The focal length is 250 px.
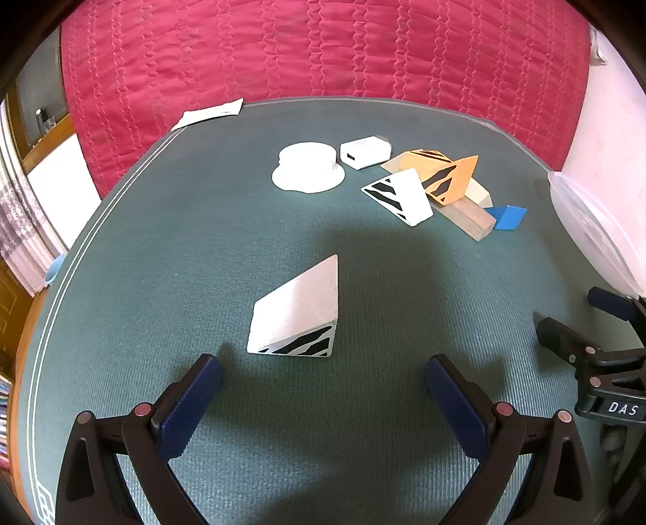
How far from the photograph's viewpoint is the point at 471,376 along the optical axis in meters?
0.11

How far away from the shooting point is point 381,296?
137 millimetres

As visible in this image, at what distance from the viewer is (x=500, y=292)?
0.14 meters

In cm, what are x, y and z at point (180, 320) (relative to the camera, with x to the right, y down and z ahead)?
(-8.4, 2.1, 12.7)

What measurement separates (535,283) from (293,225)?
19.2 centimetres

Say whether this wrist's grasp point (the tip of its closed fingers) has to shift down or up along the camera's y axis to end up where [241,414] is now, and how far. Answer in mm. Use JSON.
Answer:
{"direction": "down", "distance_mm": 25}

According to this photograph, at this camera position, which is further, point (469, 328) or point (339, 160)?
point (339, 160)

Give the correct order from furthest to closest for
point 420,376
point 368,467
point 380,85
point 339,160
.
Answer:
point 380,85, point 339,160, point 420,376, point 368,467

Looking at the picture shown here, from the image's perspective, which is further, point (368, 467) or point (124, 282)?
point (124, 282)

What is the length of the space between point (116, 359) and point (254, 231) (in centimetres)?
13.0

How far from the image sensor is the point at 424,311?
13.1 centimetres

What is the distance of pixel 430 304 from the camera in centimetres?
13.4

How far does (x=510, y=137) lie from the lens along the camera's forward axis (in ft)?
1.26

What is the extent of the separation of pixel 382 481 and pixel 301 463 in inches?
1.43

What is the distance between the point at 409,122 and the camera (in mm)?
335

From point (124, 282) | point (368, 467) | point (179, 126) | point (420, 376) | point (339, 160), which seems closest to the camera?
point (368, 467)

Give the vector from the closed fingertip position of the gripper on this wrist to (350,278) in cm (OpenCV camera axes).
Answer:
(1.5, -3.8, 1.4)

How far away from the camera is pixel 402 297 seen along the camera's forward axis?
0.14 meters

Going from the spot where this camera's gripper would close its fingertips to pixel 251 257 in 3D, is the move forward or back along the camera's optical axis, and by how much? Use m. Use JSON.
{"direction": "forward", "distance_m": 0.024}

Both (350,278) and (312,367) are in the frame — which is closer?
(312,367)

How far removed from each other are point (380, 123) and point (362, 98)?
0.19m

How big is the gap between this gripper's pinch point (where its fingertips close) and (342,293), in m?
0.03

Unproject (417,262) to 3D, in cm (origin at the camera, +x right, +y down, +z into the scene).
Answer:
(5.9, -1.4, 15.2)

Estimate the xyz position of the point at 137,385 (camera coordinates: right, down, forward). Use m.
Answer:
(-0.105, 0.057, 0.101)

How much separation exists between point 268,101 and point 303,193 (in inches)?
15.64

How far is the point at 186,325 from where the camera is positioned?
125 millimetres

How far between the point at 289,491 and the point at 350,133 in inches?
14.08
